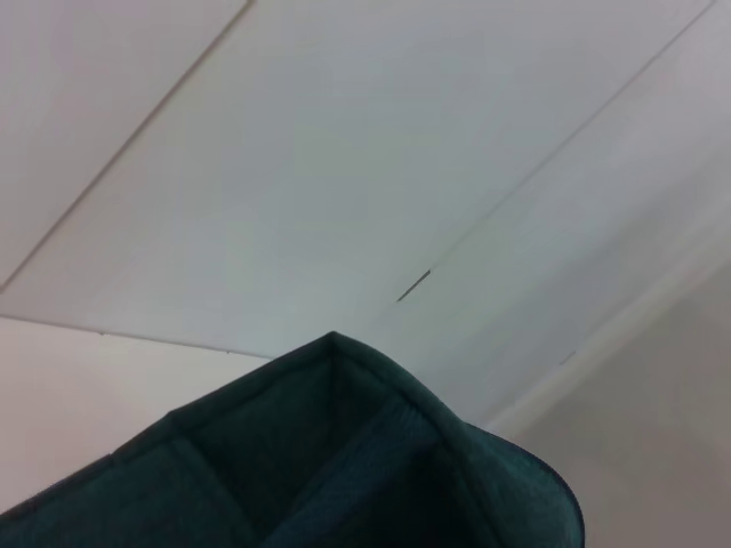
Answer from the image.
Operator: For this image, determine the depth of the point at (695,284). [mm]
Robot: 1552 millimetres from the camera.
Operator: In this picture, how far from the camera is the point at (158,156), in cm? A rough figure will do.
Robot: Looks like 37 centimetres.
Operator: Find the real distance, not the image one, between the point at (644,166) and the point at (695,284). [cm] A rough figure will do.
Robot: That's roughly 88 centimetres.
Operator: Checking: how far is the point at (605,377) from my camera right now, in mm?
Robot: Estimated at 1624 millimetres.
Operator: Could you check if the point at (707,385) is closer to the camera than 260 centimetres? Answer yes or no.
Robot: yes
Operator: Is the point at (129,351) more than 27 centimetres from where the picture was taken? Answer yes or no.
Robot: yes
